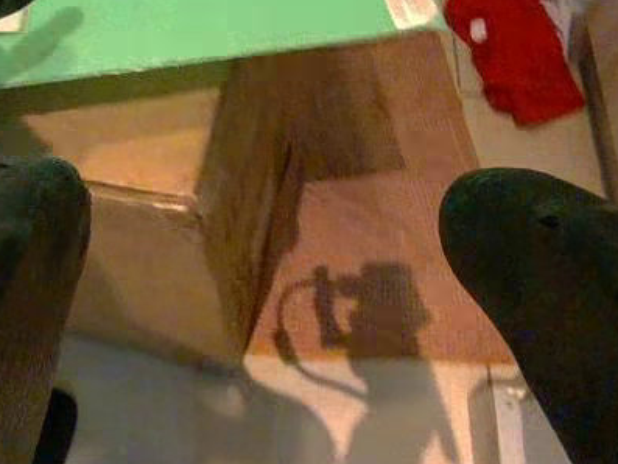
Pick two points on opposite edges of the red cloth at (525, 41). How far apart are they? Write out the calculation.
Physical size ~ 11.7 cm
Edges: (473, 62), (555, 30)
Size in the image = sqrt((555 - 473)**2 + (62 - 30)**2) = 88 px
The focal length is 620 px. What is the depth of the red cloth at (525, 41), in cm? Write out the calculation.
Depth = focal length * physical size / size in the image = 620 * 11.7 / 88 = 82.4 cm
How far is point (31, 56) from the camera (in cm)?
30.8
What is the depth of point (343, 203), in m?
0.819
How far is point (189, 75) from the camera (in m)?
0.356
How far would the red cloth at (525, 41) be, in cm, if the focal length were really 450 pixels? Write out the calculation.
Depth = focal length * physical size / size in the image = 450 * 11.7 / 88 = 59.8 cm
